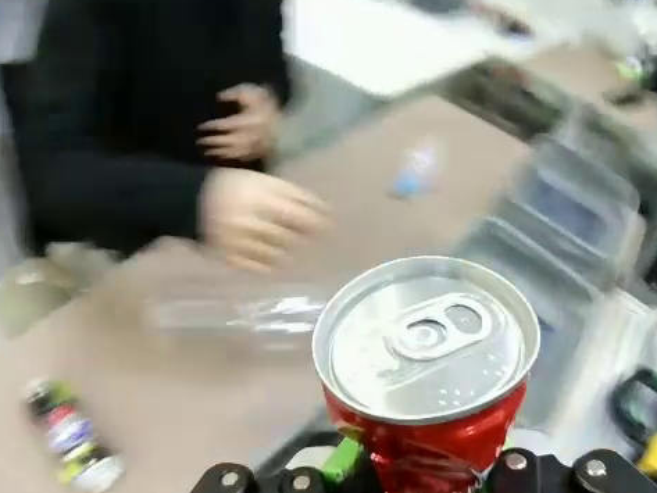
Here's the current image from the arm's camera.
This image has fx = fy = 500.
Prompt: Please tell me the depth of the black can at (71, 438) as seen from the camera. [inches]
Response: 17.1

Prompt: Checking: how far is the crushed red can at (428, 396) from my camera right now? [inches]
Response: 4.0

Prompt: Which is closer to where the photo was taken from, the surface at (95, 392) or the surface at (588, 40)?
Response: surface at (95, 392)

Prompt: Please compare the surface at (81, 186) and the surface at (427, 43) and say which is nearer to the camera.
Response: surface at (81, 186)

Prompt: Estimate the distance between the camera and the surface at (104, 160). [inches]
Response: 21.3

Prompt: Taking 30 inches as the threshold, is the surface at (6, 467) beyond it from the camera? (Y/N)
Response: N

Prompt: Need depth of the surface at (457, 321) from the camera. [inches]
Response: 4.6

